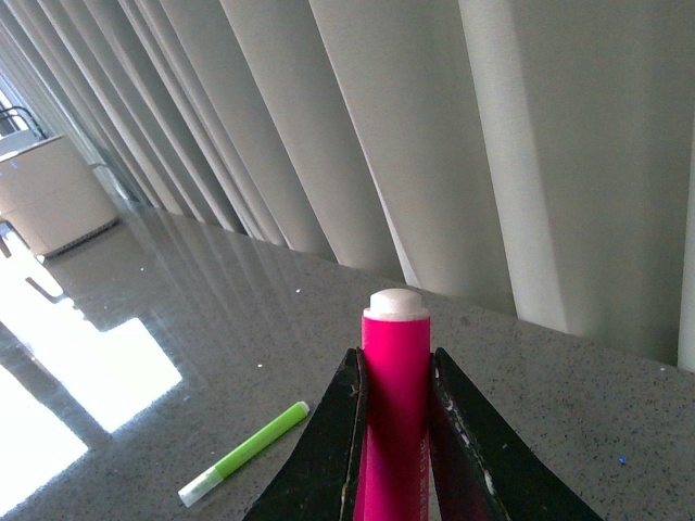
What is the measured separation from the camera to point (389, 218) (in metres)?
0.485

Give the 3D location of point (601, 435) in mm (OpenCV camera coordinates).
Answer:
(180, 121, 305)

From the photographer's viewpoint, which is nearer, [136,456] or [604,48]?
[604,48]

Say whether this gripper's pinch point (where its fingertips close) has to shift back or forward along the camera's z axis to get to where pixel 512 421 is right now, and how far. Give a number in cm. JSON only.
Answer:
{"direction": "forward", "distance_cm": 23.8}

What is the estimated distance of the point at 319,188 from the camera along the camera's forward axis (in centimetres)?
55.2

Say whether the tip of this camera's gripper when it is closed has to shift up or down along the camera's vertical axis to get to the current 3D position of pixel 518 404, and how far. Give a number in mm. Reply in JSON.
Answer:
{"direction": "down", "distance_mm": 90}

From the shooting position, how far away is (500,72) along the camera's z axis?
0.938 feet

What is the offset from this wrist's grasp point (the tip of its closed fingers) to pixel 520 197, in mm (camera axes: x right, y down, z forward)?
(128, -77, 238)

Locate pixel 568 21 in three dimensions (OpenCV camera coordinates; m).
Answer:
(0.138, -0.153, 0.267)

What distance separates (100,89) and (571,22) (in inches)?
41.70

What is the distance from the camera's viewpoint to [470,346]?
1.383ft

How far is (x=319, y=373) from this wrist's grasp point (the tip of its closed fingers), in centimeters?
37.1

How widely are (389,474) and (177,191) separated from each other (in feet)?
3.813

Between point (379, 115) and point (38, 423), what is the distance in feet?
1.927

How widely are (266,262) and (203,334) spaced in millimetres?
181

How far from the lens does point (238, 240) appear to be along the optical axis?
0.889 meters

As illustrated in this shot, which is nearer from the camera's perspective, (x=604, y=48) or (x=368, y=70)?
(x=604, y=48)

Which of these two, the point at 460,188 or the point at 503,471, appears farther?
the point at 460,188

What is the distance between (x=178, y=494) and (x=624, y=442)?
1.201 ft

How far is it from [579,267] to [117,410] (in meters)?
0.539

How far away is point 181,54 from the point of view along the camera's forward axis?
0.596 metres

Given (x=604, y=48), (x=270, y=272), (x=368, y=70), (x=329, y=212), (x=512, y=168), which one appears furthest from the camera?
(x=270, y=272)

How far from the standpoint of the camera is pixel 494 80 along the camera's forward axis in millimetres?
294

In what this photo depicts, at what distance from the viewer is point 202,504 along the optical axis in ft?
1.207

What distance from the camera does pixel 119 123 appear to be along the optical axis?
106.2cm

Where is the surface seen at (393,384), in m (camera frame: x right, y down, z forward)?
(0.009, 0.025, 0.089)

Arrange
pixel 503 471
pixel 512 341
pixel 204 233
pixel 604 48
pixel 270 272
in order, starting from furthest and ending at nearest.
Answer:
pixel 204 233 → pixel 270 272 → pixel 512 341 → pixel 604 48 → pixel 503 471
